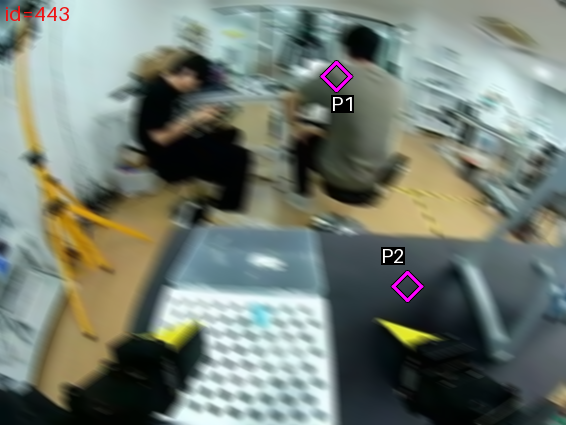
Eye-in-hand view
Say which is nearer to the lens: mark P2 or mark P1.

The nearer to the camera, of mark P2 and mark P1, is mark P2.

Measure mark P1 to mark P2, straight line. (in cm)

A string stretched from mark P1 to mark P2 would measure 94.4cm.

